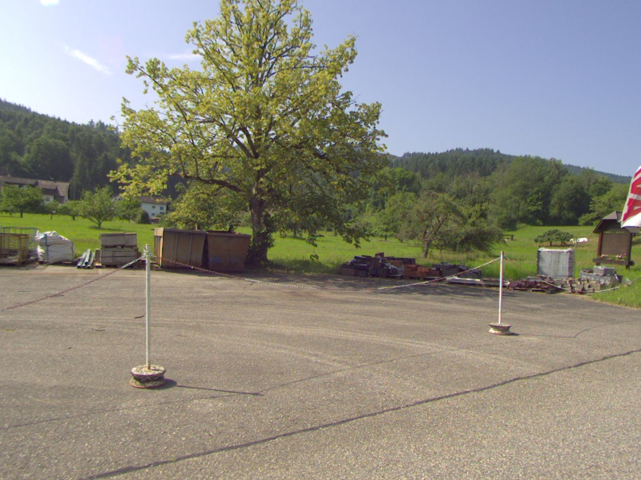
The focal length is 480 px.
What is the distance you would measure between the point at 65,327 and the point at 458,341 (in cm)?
581

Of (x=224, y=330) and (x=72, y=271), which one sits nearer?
(x=224, y=330)

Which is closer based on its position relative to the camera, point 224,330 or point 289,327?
point 224,330

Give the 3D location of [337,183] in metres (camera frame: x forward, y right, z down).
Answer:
(18.66, 0.61, -2.12)

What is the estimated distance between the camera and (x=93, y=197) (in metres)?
65.9

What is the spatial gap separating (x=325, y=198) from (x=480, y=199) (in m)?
61.2

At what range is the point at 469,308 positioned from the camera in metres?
10.8

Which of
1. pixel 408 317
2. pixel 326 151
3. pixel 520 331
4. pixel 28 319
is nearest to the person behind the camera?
pixel 28 319

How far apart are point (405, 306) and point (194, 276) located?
21.5 ft

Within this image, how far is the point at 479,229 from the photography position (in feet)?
244

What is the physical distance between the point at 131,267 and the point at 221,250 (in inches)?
119

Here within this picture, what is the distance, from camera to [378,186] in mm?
17854

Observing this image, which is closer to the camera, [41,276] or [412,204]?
[41,276]

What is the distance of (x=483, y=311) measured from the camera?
10.5m

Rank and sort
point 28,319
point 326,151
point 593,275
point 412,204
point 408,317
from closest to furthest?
point 28,319 < point 408,317 < point 593,275 < point 326,151 < point 412,204

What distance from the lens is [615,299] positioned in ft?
44.4

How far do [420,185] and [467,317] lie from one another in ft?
134

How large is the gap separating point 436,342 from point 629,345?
3.07m

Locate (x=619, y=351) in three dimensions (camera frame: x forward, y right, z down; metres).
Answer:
(7.32, 4.26, 1.54)

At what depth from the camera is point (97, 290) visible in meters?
10.3

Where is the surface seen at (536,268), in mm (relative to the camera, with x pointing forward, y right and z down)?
(18070, 7673, 995)

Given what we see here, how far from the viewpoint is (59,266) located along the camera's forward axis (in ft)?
46.6

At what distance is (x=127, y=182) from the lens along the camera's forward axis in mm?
18623
